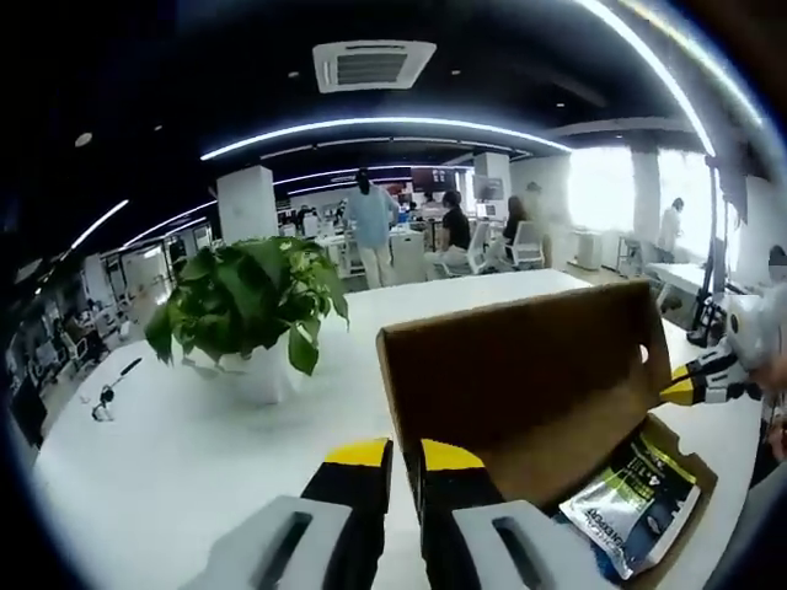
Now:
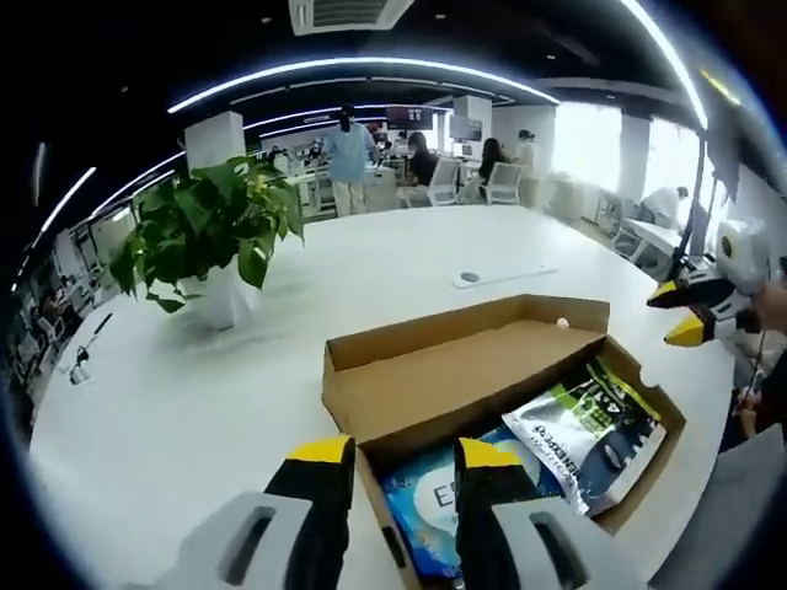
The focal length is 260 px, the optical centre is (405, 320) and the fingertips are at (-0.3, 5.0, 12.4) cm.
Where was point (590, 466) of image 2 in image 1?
[634, 537]
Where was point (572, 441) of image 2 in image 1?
[619, 518]
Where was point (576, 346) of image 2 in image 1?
[623, 432]
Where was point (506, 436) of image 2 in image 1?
[563, 522]
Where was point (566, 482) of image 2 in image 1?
[613, 554]
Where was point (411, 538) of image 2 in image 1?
out of view
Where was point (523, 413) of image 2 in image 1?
[577, 500]
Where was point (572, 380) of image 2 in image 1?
[619, 462]
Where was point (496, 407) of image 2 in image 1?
[554, 497]
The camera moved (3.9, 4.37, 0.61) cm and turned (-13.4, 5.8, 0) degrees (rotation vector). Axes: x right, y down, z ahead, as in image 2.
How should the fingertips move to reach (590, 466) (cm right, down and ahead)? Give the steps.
Match in image 1: (634, 537)
Lens distortion: too large to triangulate
Estimated depth ≈ 14.6 cm
Right of the camera ≈ 15.0 cm
Down from the camera ≈ 11.9 cm
From the fingertips = (right, down, depth) - fingertips = (15.0, 11.9, 14.6) - (-0.3, 5.0, 12.4) = (15.3, 6.9, 2.2) cm
Between the fingers? no
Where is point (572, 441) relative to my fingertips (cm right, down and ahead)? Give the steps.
Match in image 1: (619, 518)
Lens distortion: too large to triangulate
Estimated depth ≈ 17.0 cm
Right of the camera ≈ 14.2 cm
Down from the camera ≈ 10.4 cm
From the fingertips = (right, down, depth) - fingertips = (14.2, 10.4, 17.0) - (-0.3, 5.0, 12.4) = (14.5, 5.4, 4.6) cm
Between the fingers? no
